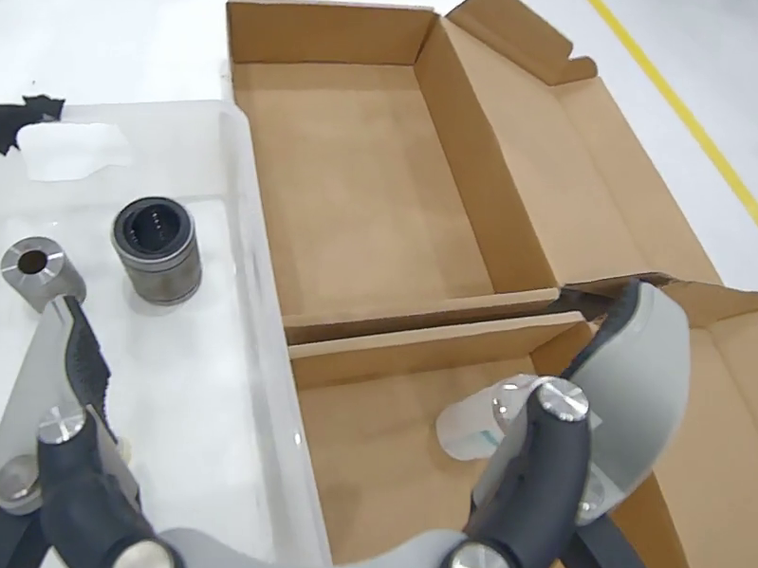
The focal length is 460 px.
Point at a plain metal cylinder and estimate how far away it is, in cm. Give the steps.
Position in the image: (38, 268)
Opposite edges: (19, 292), (67, 259)
Size in the image = sqrt((67 - 19)^2 + (292 - 259)^2) = 58 px
Actual size: about 3.5 cm
Distance from the camera = focal length * actual size / size in the image = 460 * 3.5 / 58 = 27.8 cm
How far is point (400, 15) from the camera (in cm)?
45.2
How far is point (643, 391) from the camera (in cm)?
8.6
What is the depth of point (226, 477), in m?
0.296
